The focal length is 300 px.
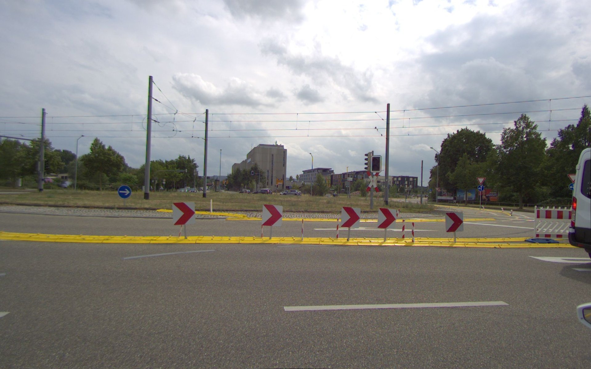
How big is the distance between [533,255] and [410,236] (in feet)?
9.36

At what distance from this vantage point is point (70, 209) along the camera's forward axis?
13.3m

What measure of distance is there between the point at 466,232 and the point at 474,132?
69.5m

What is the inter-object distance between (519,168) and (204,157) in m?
42.5

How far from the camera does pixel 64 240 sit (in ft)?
22.8

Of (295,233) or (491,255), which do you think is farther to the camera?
(295,233)

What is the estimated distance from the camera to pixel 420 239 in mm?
8542

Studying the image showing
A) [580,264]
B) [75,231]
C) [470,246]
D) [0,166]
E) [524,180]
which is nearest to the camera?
[580,264]

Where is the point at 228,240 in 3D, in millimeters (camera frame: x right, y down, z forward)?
(-1714, 1267, 7476)

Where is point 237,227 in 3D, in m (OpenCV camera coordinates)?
(-2.03, 1.32, 10.11)

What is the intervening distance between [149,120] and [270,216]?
19270 millimetres

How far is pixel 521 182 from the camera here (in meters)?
41.5

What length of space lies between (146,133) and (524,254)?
22.7 metres

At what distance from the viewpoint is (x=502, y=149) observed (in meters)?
45.2

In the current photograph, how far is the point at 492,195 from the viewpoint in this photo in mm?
65080

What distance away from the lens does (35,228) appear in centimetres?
878

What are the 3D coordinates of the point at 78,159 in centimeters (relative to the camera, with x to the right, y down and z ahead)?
(-4354, -518, 6020)

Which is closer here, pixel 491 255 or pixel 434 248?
pixel 491 255

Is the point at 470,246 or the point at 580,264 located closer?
the point at 580,264

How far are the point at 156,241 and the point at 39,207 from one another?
415 inches

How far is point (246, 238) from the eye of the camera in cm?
810

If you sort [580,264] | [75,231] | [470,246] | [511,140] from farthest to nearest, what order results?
[511,140] > [75,231] > [470,246] > [580,264]

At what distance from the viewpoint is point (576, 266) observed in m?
6.40
